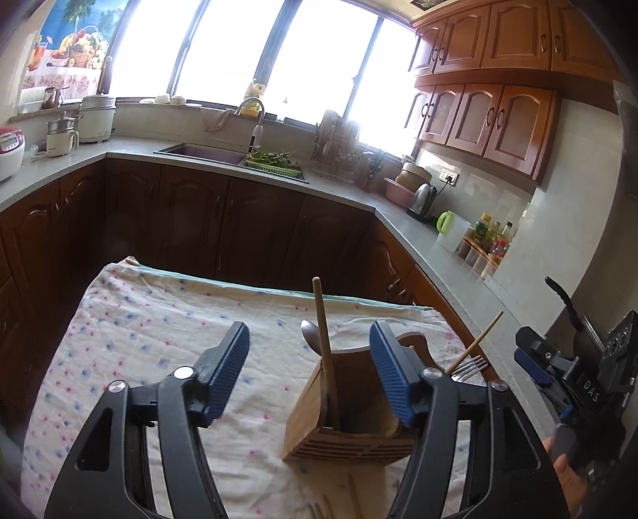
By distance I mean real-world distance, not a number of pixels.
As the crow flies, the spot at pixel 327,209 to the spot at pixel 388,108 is 113.6 cm.
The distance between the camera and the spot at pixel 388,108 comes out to 155.6 cm.
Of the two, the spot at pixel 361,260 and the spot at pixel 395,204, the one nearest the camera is the spot at pixel 361,260.
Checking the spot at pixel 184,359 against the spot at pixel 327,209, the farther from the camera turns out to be the spot at pixel 327,209.
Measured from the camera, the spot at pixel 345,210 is 117.9 cm away.
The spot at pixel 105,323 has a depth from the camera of 27.2 cm.
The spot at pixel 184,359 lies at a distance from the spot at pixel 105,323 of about 14.5 cm.
